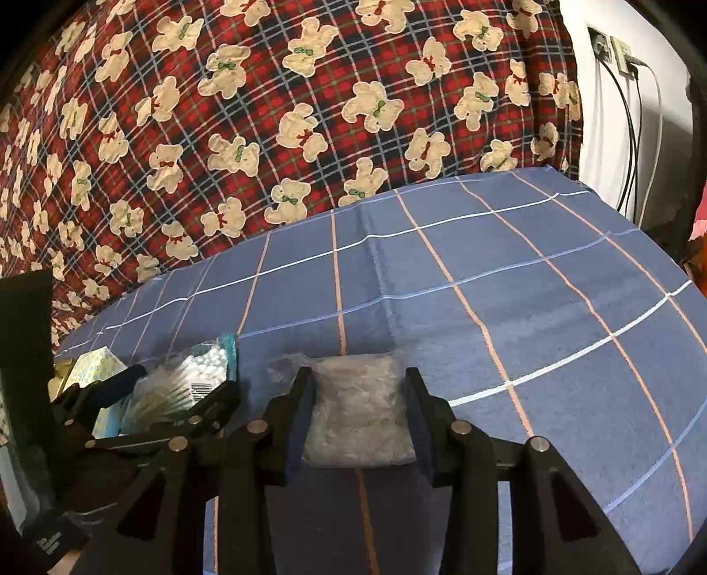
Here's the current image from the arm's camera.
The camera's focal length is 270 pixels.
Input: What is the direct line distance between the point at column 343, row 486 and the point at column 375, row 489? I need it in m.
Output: ~0.016m
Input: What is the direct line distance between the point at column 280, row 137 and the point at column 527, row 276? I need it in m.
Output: ~0.310m
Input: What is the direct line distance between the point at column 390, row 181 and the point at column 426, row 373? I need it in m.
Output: ~0.283m
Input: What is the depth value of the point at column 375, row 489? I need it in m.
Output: ~0.108m
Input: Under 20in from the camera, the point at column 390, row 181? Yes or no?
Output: yes
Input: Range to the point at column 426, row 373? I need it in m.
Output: ~0.148m
